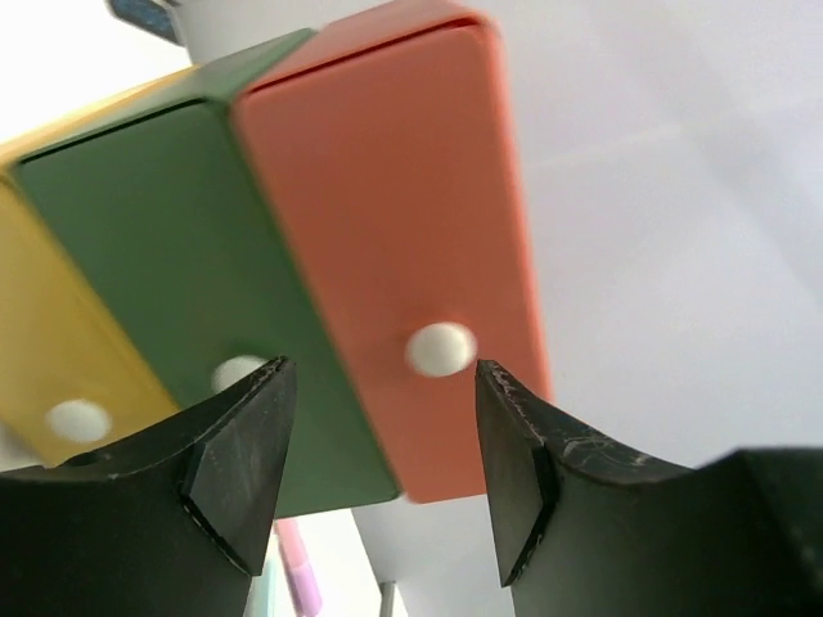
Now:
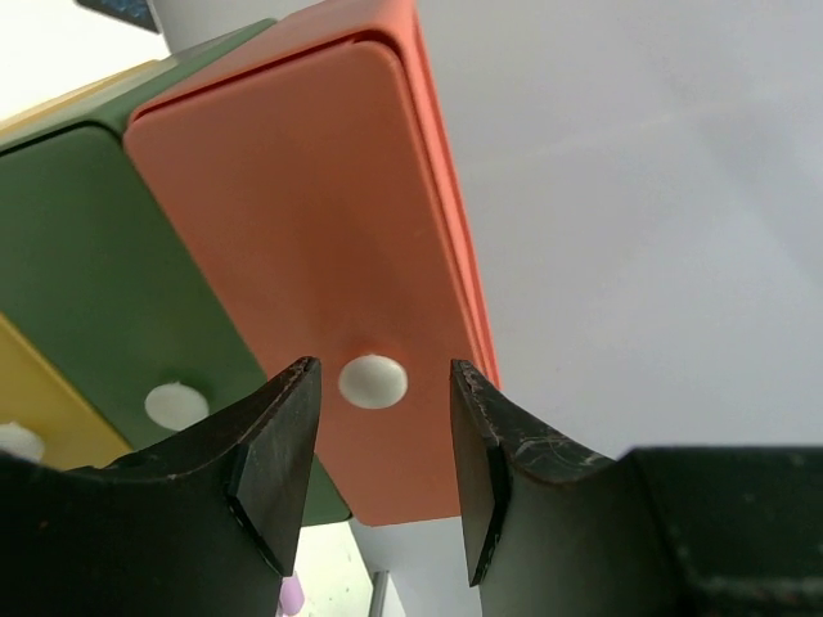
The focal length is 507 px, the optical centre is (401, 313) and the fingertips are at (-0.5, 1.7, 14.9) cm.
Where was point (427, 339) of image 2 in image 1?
[496, 309]
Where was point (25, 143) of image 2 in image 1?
[138, 119]
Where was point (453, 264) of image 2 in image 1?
[520, 237]
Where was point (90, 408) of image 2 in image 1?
[158, 383]
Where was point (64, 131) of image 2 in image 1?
[177, 108]
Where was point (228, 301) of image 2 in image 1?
[309, 271]
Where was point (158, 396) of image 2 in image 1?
[231, 368]
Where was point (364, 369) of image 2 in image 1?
[435, 336]
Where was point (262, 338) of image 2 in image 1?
[342, 308]
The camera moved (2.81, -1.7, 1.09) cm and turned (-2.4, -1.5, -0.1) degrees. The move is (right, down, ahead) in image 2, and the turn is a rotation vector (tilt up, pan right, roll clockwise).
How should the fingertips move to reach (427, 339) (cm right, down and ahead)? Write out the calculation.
In image 1: (496, 309)
Lens distortion: small
With the camera's turn undone = (496, 309) rotated by (2.4, 1.5, 0.1) degrees = (510, 288)
Parallax in x = 510 - 427 = 83 px
Pixels from centre = 510 - 401 = 109 px
Depth = (focal length * move right - pixels from centre * move ahead) / parallax = (507 * 2.81 - 109 * 1.09) / 83 = (1424.67 - 118.81) / 83 = 1305.86 / 83 = 15.7 cm
Right of the camera = (x - centre x) * depth / focal length = (427 - 401) * 15.7 / 507 = 0.8 cm
Down from the camera = (y - centre y) * depth / focal length = (339 - 313) * 15.7 / 507 = 0.8 cm
Offset = (right, down, depth) - fingertips = (0.8, 0.8, 15.7) - (-0.5, 1.7, 14.9) = (1.3, -0.9, 0.8) cm
Between the fingers? maybe
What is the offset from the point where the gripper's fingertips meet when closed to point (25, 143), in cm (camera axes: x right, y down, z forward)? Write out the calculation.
In image 1: (138, 119)
Lens distortion: small
With the camera's turn undone = (138, 119) rotated by (2.4, 1.5, 0.1) degrees = (151, 97)
Parallax in x = 151 - 25 = 126 px
Pixels from centre = 151 - 401 = -250 px
Depth = (focal length * move right - pixels from centre * move ahead) / parallax = (507 * 2.81 - (-250) * 1.09) / 126 = (1424.67 - (-272.5)) / 126 = 1697.17 / 126 = 13.5 cm
Right of the camera ~ -10.2 cm
Down from the camera ~ -4.6 cm
Offset = (right, down, depth) - fingertips = (-10.2, -4.6, 13.5) - (-0.5, 1.7, 14.9) = (-9.7, -6.3, -1.4) cm
Between the fingers? no
